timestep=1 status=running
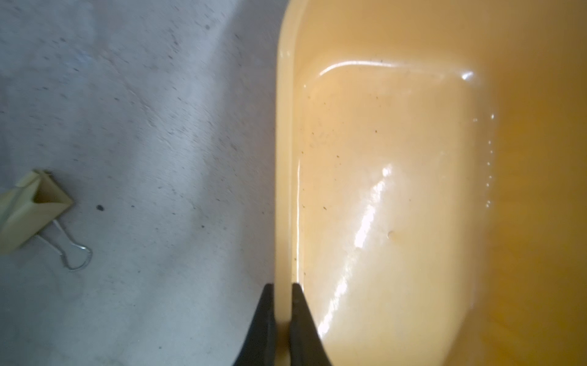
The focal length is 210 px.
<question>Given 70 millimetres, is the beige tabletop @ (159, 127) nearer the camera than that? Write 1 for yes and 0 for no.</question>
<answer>0</answer>
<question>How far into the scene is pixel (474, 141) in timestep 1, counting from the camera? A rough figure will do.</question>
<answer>around 142 millimetres</answer>
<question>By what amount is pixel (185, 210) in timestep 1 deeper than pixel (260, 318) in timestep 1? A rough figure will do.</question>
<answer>around 63 millimetres</answer>
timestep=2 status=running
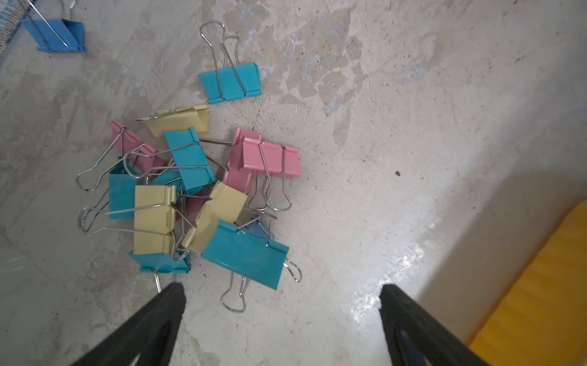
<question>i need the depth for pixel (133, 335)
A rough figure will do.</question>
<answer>around 65 millimetres</answer>
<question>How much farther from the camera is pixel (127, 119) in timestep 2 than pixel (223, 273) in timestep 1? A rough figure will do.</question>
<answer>62 millimetres</answer>
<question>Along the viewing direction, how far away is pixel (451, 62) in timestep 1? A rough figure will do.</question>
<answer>around 134 millimetres</answer>
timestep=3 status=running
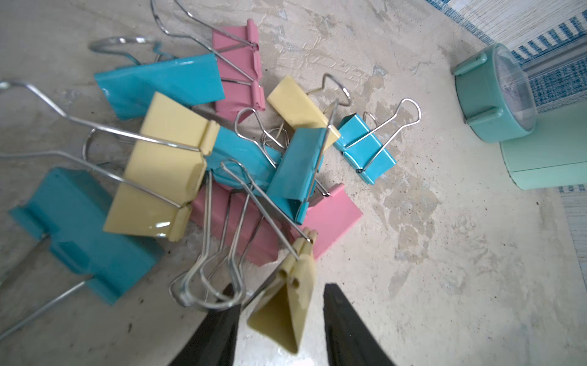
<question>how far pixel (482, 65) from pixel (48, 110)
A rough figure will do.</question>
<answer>around 410 millimetres</answer>
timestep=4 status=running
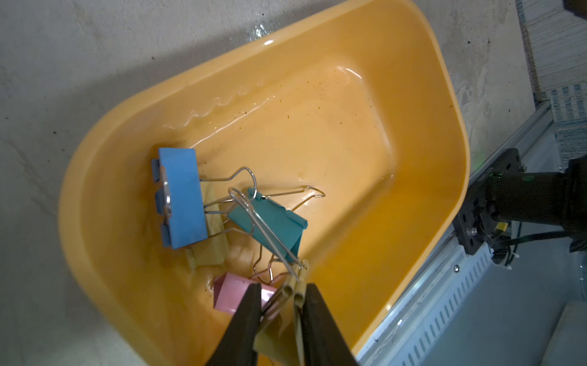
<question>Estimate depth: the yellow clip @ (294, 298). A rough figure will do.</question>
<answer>around 78 millimetres</answer>
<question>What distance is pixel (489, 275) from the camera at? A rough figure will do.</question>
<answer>around 302 millimetres</answer>
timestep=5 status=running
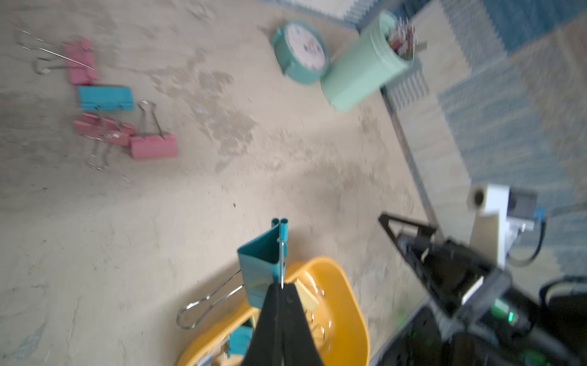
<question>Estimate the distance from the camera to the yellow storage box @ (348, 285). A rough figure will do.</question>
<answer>around 301 millimetres</answer>
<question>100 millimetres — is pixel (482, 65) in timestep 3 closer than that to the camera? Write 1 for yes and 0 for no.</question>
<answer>0</answer>
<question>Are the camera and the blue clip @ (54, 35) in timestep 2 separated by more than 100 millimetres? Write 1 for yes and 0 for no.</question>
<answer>1</answer>
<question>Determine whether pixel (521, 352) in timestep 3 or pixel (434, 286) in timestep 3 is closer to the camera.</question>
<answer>pixel (434, 286) in timestep 3</answer>
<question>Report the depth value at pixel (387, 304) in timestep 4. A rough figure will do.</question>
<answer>around 132 millimetres</answer>
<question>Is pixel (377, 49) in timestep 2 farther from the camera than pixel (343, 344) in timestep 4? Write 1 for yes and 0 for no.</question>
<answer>1</answer>
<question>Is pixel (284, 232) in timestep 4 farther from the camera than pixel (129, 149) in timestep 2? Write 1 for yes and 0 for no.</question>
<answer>0</answer>
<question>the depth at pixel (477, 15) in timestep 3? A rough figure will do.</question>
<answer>around 362 millimetres</answer>
